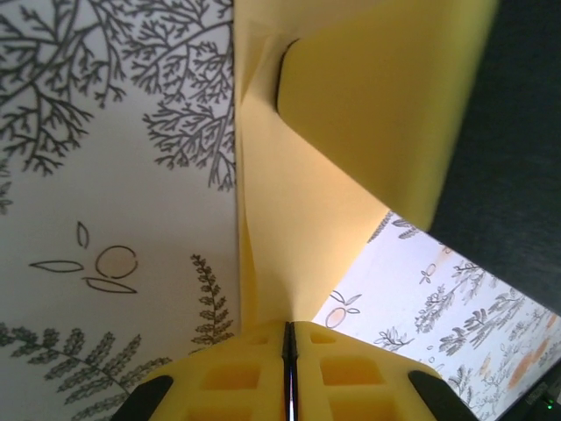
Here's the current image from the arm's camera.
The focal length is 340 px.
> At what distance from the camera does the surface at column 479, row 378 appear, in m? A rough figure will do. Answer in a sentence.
The surface at column 479, row 378 appears at a camera distance of 0.24 m.
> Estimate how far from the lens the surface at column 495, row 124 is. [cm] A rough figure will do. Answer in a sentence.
Seen from the camera, the surface at column 495, row 124 lies at a depth of 4 cm.
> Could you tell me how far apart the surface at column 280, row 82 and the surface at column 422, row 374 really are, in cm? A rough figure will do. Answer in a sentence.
In the real scene, the surface at column 280, row 82 and the surface at column 422, row 374 are separated by 6 cm, point to point.
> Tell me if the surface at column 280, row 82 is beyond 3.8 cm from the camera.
yes
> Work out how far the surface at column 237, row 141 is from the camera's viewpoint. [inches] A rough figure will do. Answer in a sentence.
Looking through the camera, the surface at column 237, row 141 is about 3 in away.
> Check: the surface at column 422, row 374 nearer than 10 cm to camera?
yes
